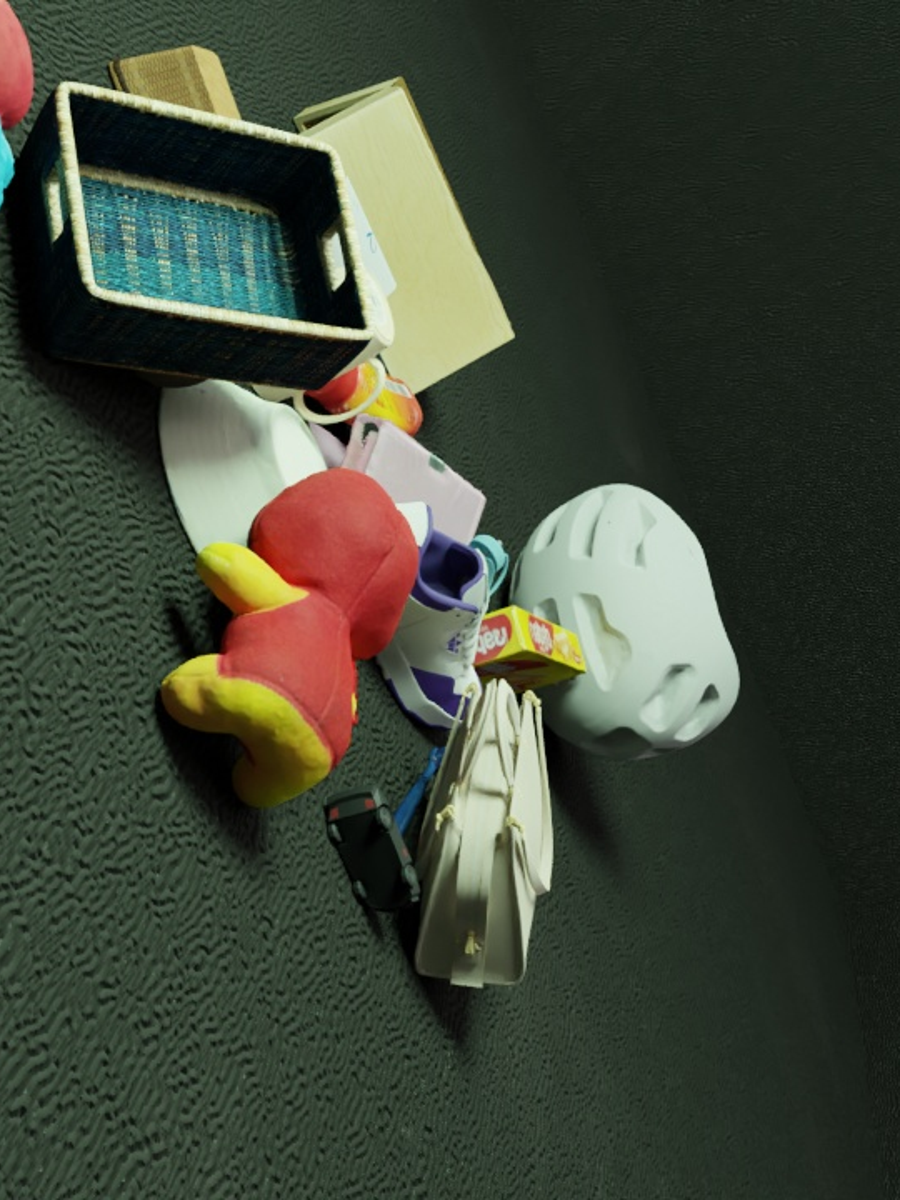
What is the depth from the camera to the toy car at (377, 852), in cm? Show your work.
Opposite edges: (346, 794), (398, 912)
Real size parallel to the image plane ≈ 8.7 cm
Size in pixels = sqrt((398 - 346)^2 + (912 - 794)^2) = 129 px
Focal length ≈ 1530 px
Depth = focal length * real size / size in pixels = 1530 * 8.7 / 129 = 103.2 cm
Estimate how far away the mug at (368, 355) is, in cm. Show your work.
Opposite edges: (258, 396), (391, 274)
Real size parallel to the image plane ≈ 13.5 cm
Size in pixels = sqrt((391 - 258)^2 + (396 - 274)^2) = 180 px
Depth = focal length * real size / size in pixels = 1530 * 13.5 / 180 = 114.8 cm
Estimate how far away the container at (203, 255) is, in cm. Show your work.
Opposite edges: (31, 297), (386, 297)
Real size parallel to the image plane ≈ 20.9 cm
Size in pixels = 386 - 31 = 355 px
Depth = focal length * real size / size in pixels = 1530 * 20.9 / 355 = 90.1 cm
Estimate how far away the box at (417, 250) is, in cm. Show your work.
Opposite edges: (349, 94), (459, 370)
Real size parallel to the image plane ≈ 27.5 cm
Size in pixels = sqrt((459 - 349)^2 + (370 - 94)^2) = 297 px
Depth = focal length * real size / size in pixels = 1530 * 27.5 / 297 = 141.7 cm
